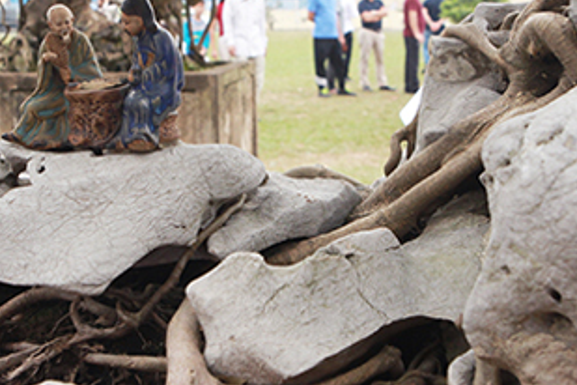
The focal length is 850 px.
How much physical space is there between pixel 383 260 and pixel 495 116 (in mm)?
870

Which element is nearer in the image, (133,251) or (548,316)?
(548,316)

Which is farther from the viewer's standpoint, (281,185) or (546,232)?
(281,185)

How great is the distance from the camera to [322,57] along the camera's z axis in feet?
45.4

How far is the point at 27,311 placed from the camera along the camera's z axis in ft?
12.6

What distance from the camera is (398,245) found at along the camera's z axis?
3.46 m

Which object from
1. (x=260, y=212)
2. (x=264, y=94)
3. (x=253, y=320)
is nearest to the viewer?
(x=253, y=320)

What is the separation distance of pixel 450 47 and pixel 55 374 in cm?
244

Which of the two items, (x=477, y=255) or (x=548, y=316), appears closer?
(x=548, y=316)

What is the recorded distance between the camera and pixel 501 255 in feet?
8.09

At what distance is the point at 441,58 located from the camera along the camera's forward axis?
14.1 ft

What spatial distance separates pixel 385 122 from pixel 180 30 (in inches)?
130

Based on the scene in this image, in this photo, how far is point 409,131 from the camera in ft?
15.2

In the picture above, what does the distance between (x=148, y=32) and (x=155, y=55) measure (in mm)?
107

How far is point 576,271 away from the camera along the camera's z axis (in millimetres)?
2319

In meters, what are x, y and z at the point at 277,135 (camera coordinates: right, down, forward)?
(-0.15, -0.73, 10.85)

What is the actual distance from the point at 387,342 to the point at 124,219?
119cm

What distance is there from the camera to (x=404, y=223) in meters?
3.72

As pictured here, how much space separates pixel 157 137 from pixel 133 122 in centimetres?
13

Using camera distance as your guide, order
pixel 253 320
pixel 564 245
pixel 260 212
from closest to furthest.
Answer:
pixel 564 245
pixel 253 320
pixel 260 212

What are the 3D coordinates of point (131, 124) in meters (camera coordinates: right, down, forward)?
(-0.70, -0.31, 3.78)

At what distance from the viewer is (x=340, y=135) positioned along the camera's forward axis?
10.7 m

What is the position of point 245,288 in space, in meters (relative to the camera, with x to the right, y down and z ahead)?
(-0.16, 0.36, 3.21)
